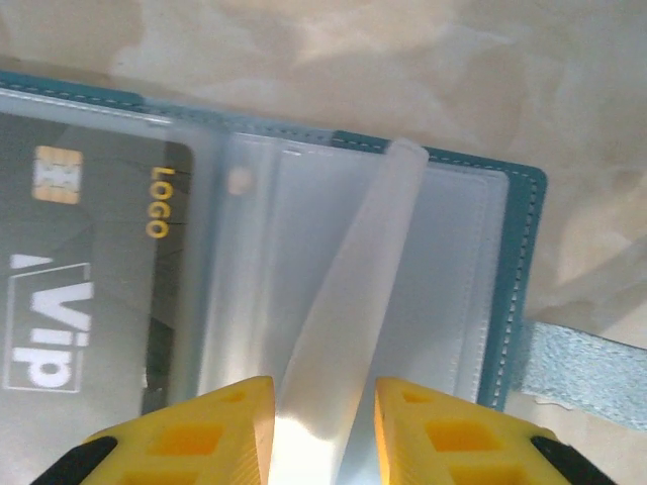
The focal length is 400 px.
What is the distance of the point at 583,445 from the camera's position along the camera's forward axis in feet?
0.405

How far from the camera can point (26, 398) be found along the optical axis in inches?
3.34

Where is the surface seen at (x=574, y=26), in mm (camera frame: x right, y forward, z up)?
(67, 106, 59)

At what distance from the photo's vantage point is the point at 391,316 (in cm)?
10.3

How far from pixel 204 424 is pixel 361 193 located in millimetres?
63

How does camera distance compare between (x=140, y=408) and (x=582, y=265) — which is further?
(x=582, y=265)

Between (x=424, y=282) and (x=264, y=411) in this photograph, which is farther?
(x=424, y=282)

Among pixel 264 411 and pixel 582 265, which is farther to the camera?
pixel 582 265

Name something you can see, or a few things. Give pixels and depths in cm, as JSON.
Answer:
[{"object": "dark credit card", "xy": [92, 274], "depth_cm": 8.4}]

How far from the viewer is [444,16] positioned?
0.100m

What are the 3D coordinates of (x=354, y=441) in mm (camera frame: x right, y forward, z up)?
(9, 110, -54)

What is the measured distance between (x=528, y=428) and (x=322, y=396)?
2.16 inches

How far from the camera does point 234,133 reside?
9.0 cm

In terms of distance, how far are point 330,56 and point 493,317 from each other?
0.079 m

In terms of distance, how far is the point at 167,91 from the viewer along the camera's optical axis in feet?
0.300

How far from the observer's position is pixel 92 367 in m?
0.086

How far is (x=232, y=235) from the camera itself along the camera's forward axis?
0.090 m

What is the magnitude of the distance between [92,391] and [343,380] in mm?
60
